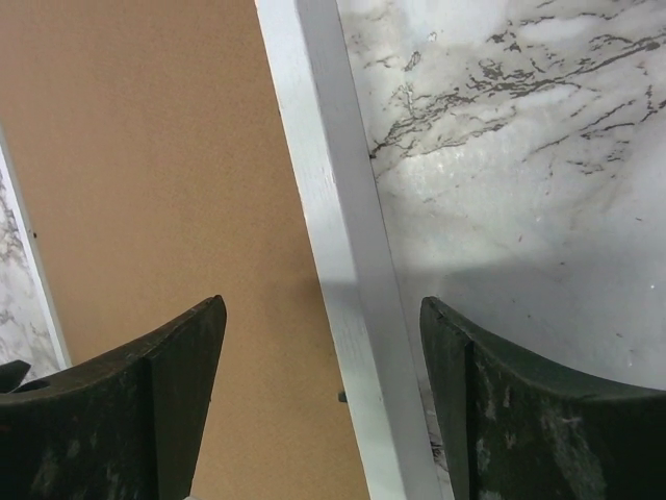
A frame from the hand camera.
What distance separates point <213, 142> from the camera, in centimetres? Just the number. 18.2
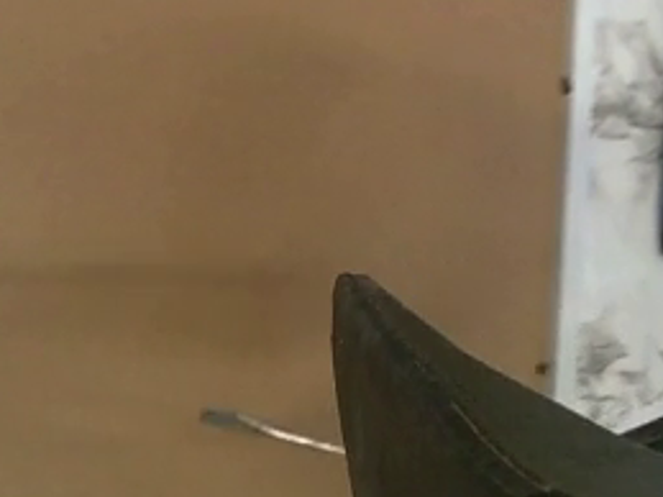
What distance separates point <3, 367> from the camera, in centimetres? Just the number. 23.0
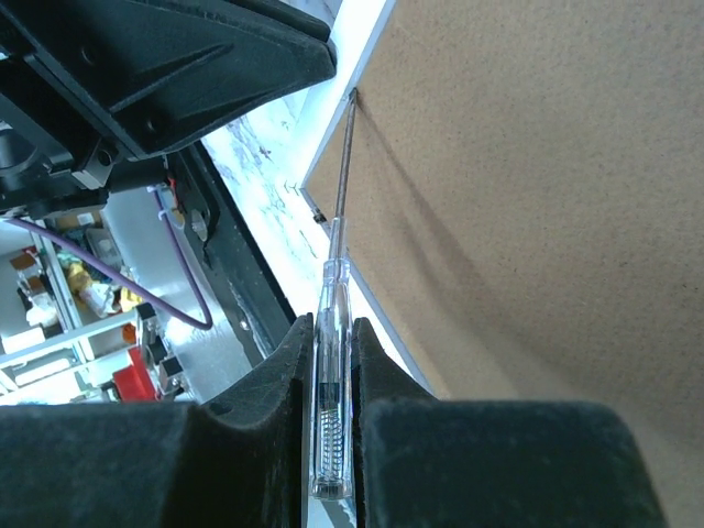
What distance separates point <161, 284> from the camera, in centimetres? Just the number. 66.4
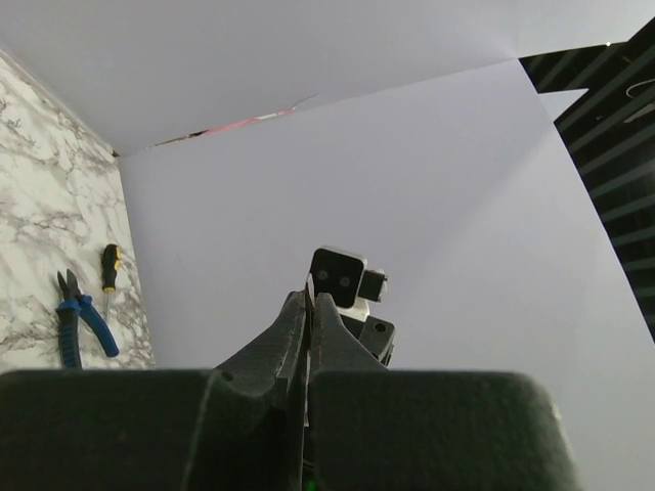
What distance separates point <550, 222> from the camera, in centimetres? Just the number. 82.4
